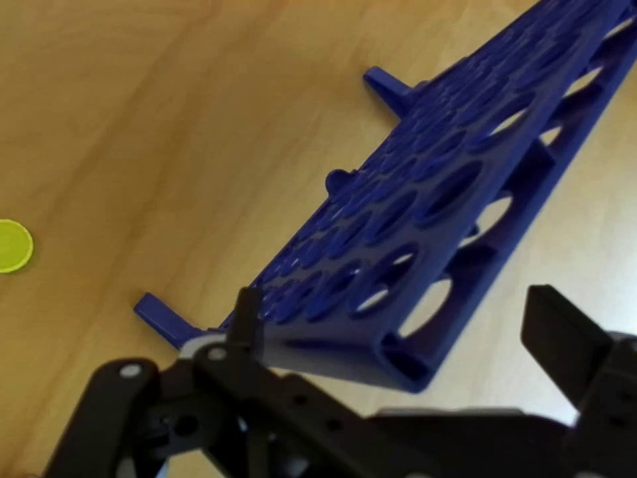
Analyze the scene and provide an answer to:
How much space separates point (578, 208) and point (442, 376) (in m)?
0.234

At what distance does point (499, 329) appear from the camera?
17.22 inches

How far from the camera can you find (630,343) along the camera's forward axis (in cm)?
12.0

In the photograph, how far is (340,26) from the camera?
0.403 meters

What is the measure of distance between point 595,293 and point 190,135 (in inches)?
16.24

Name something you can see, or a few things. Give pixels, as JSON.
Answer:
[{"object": "blue board", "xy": [492, 173]}]

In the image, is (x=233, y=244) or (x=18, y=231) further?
(x=233, y=244)

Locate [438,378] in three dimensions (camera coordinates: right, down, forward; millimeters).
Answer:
(98, 115, 403)

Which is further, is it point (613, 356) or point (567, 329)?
point (567, 329)

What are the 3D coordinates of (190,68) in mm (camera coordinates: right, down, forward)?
(-91, -122, 345)

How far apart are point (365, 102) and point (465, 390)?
0.832 ft

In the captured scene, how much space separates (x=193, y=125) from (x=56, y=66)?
3.60 inches

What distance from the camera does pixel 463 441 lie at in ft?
0.294

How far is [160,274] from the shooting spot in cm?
31.3

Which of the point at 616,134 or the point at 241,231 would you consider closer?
the point at 241,231

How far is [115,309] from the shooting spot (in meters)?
0.298

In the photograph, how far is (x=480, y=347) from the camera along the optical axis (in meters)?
0.426

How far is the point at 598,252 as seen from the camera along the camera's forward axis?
0.498 meters
